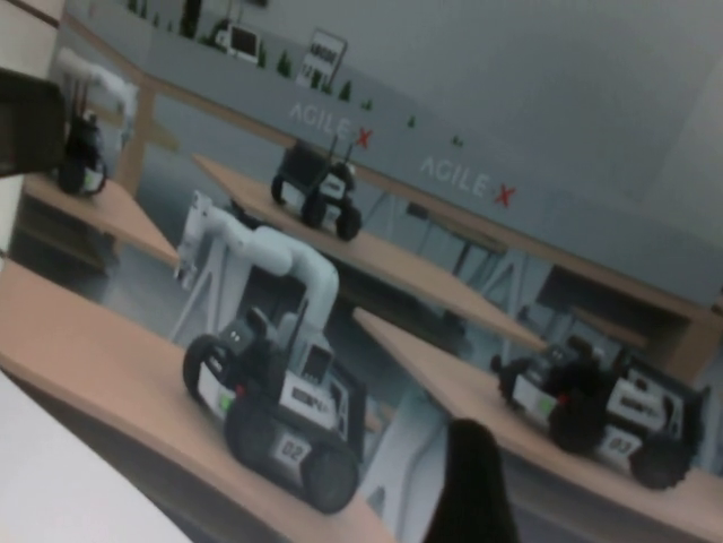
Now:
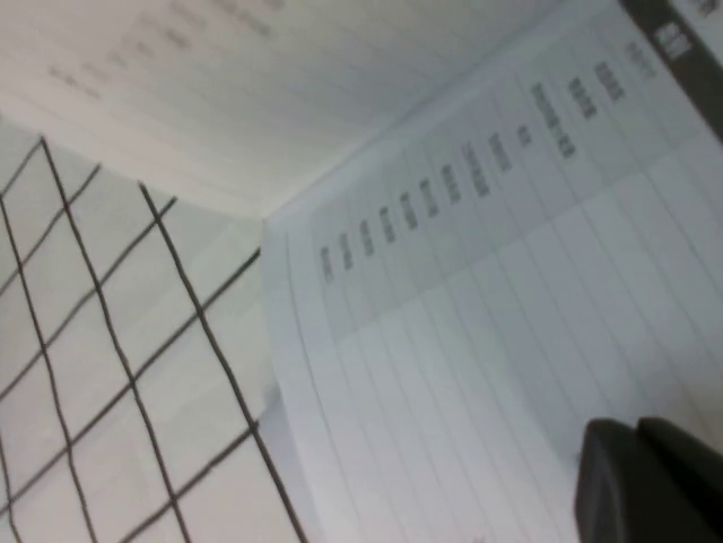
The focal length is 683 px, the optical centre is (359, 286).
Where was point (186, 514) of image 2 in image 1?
out of view
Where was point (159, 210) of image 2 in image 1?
out of view
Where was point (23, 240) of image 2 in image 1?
out of view
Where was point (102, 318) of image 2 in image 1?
out of view
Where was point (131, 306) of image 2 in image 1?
out of view
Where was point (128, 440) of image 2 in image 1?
out of view
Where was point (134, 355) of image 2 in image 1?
out of view
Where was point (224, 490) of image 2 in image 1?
out of view
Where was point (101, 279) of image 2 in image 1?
out of view
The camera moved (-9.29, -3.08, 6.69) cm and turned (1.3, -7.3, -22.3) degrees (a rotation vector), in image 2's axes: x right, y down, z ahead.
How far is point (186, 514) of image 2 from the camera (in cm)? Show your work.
In image 1: out of view, so can't triangulate
Estimated depth ≈ 22.3 cm
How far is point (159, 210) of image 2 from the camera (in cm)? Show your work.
In image 1: out of view, so can't triangulate
Estimated depth ≈ 26.1 cm
